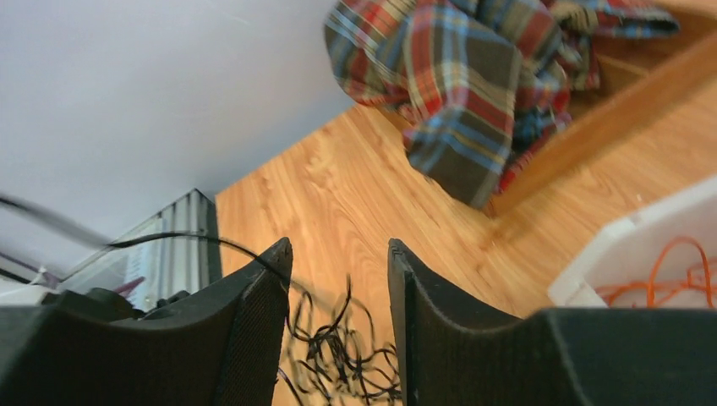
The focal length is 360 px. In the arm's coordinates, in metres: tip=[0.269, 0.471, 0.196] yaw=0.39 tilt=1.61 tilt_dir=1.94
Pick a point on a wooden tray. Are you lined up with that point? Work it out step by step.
Wooden tray: pixel (655, 69)
Going straight down, the gripper lands at: (446, 378)
Error right in the image ≈ 0.227 m
Error up in the image ≈ 0.200 m
Image right, in the arm's axes = (cos(yaw), sin(yaw)) = (cos(0.39), sin(0.39)) = (0.925, 0.380)
Image up, in the arm's axes = (-sin(yaw), cos(yaw)) = (-0.380, 0.925)
Move = error right × image right + error up × image up = 0.227 × (0.925, 0.380) + 0.200 × (-0.380, 0.925) = (0.134, 0.271) m
New position = tip + move = (0.269, 0.471) + (0.134, 0.271) = (0.403, 0.742) m
Distance to move = √(0.134² + 0.271²) = 0.302 m
Lined up (within 0.02 m)? 0.302 ≥ 0.02, so no
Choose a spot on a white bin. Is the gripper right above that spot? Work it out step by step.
White bin: pixel (615, 260)
Going straight down, the gripper lands at: (446, 378)
Error right in the image ≈ 0.126 m
Error up in the image ≈ 0.037 m
Image right, in the arm's axes = (cos(yaw), sin(yaw)) = (cos(0.39), sin(0.39)) = (0.925, 0.380)
Image up, in the arm's axes = (-sin(yaw), cos(yaw)) = (-0.380, 0.925)
Move = error right × image right + error up × image up = 0.126 × (0.925, 0.380) + 0.037 × (-0.380, 0.925) = (0.102, 0.082) m
New position = tip + move = (0.269, 0.471) + (0.102, 0.082) = (0.371, 0.553) m
Distance to move = √(0.102² + 0.082²) = 0.131 m
Lined up (within 0.02 m)? 0.131 ≥ 0.02, so no
